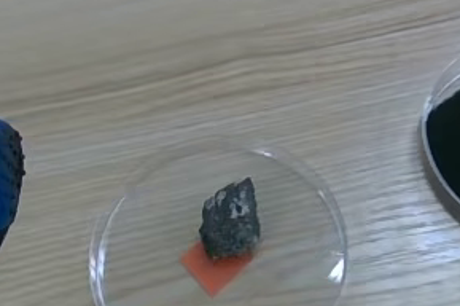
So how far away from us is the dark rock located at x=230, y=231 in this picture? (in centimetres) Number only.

21.0

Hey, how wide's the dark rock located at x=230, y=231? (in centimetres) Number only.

1.8

